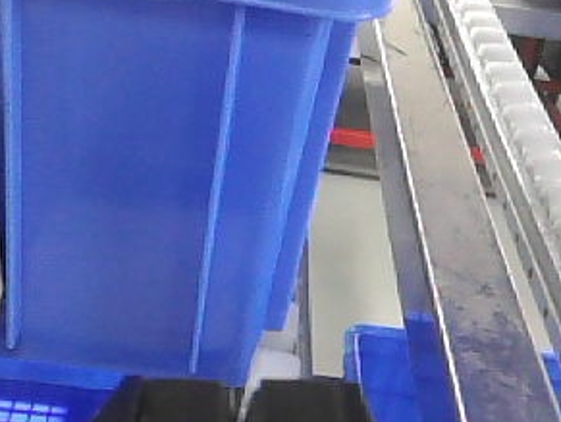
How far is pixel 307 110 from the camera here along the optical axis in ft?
0.986

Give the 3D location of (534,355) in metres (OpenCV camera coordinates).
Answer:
(0.098, 0.056, 0.374)

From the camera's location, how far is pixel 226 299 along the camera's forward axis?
1.095ft

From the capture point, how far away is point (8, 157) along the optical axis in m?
0.288

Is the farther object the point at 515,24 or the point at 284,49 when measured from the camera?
the point at 515,24

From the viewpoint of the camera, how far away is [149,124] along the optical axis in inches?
11.48

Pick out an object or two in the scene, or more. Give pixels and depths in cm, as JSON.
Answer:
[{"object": "large blue crate", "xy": [166, 110], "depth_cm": 28.9}]

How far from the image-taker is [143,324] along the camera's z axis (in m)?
0.344

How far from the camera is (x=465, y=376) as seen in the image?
358mm

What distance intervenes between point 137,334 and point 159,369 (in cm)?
1.9

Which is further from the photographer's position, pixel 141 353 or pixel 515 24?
pixel 515 24

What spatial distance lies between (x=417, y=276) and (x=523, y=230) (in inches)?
7.06

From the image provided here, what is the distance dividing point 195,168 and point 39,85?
0.057m

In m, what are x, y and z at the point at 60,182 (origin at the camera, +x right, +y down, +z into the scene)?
(-0.071, -0.009, 0.304)

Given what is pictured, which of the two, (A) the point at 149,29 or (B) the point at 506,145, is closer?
(A) the point at 149,29

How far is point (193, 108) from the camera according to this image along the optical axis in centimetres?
29.0

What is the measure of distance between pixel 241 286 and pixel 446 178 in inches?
8.20

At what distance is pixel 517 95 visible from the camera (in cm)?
72.4
